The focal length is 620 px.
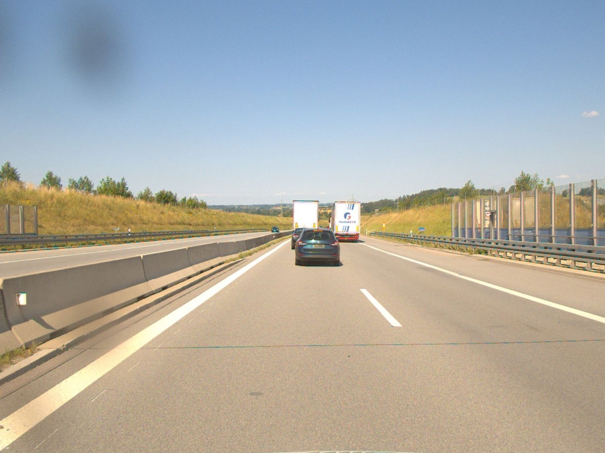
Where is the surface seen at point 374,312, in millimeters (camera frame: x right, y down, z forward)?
(1302, 1496, 11176)

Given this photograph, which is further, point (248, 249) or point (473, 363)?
point (248, 249)

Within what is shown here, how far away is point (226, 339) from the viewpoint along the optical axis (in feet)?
27.4

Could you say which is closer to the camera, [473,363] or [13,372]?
[13,372]

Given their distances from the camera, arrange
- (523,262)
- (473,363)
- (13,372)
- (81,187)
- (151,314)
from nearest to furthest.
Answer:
1. (13,372)
2. (473,363)
3. (151,314)
4. (523,262)
5. (81,187)

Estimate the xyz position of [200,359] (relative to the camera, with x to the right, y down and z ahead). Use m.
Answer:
(-1.15, 1.44, 7.04)

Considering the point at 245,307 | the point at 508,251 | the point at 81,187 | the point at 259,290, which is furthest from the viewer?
the point at 81,187

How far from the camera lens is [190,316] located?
1041 centimetres

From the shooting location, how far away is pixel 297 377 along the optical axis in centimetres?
624

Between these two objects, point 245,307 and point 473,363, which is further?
point 245,307

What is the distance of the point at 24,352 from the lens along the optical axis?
7000mm

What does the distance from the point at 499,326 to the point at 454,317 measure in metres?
1.02

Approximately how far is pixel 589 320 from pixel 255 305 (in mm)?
6022

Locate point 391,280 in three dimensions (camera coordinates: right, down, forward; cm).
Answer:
(263, 151, 1815)

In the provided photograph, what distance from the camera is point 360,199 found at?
60747mm

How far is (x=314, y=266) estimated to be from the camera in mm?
24067

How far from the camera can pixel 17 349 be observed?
697cm

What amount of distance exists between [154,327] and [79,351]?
185cm

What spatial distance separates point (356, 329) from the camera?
30.3 ft

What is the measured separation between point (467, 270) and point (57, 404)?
18.9 meters

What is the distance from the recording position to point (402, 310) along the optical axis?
1135 cm

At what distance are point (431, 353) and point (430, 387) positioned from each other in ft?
5.38

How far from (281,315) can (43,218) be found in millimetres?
46484
